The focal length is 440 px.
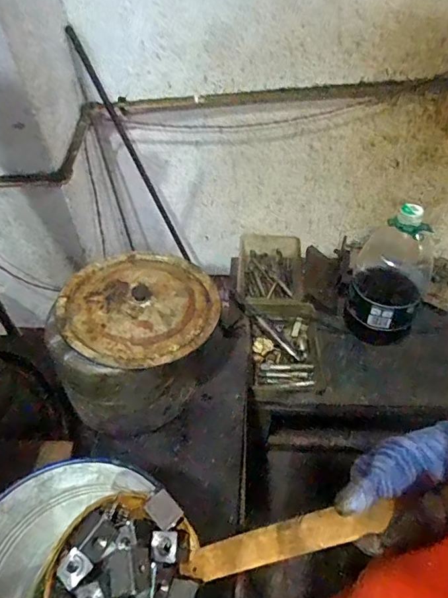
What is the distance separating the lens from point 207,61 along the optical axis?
1039mm

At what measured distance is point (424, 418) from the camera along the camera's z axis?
107.8 centimetres

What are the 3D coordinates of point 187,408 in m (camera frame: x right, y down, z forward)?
(-0.065, 0.194, 0.784)

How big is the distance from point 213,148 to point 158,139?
0.15 metres

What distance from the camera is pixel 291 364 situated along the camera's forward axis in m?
1.06

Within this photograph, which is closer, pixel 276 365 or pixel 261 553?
pixel 261 553

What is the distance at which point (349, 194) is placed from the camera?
4.370 feet

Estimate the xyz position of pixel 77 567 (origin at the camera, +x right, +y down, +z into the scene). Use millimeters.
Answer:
(-129, 236, 393)

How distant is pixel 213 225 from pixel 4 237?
615 mm

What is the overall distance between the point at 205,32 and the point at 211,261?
0.74m

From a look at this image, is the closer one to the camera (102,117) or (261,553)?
(261,553)

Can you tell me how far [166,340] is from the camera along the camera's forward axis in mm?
670

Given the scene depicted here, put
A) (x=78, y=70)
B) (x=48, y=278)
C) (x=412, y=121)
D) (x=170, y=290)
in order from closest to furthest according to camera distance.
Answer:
(x=170, y=290)
(x=78, y=70)
(x=412, y=121)
(x=48, y=278)

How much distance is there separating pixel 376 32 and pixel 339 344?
28.42 inches

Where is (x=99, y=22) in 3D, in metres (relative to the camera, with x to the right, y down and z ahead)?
(-0.278, -0.617, 0.978)

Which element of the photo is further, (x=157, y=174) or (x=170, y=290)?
(x=157, y=174)

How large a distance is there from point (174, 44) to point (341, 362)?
0.86 metres

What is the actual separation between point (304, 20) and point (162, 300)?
0.72 m

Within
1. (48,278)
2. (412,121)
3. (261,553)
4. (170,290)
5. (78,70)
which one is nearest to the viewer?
(261,553)

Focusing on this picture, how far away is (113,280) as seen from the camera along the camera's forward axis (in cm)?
74.8

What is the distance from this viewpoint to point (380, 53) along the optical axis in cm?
99.8

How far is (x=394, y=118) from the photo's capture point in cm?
113.1

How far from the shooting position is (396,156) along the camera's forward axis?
122.5 cm
